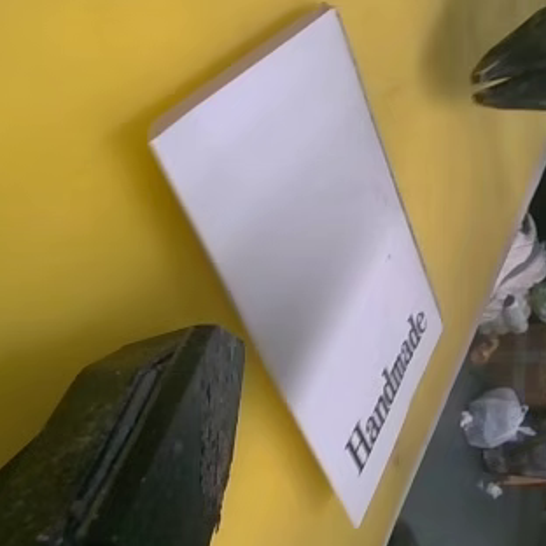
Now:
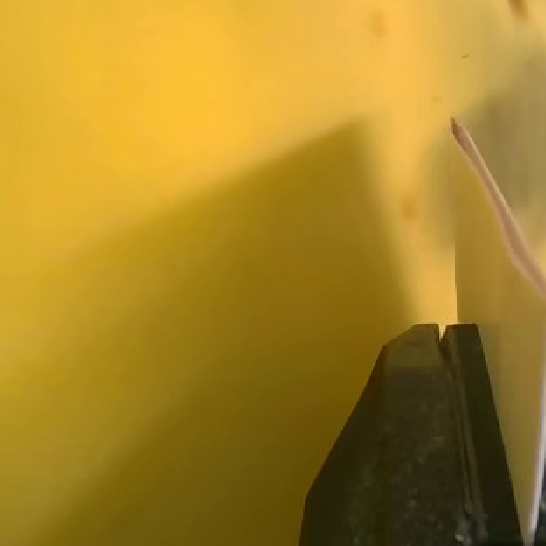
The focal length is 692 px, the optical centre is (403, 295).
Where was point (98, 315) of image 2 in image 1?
[114, 204]
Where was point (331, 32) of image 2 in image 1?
out of view
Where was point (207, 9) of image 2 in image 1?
out of view
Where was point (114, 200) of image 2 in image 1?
[111, 117]
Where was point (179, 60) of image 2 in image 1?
out of view
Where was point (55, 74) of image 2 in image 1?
[51, 26]
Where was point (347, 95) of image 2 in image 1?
out of view
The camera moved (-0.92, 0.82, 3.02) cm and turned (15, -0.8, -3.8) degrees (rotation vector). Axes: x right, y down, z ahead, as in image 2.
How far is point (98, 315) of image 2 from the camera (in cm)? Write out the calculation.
In image 1: (114, 204)
Lens distortion: small
Corrected for the turn = (114, 204) rotated by (-15, 0.8, 3.8) degrees = (127, 368)
Shift in y = 368 − 315 = 53 px
Pixels from centre = 368 − 295 = 73 px
Depth = (focal length × move down − pixels from centre × move ahead) ÷ shift = (692 × 0.82 − 73 × 3.02) ÷ 53 = (567.44 − 220.46) ÷ 53 = 346.98 ÷ 53 = 6.5 cm
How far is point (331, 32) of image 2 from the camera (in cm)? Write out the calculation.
In image 1: out of view, so can't triangulate
Estimated depth ≈ 12.0 cm
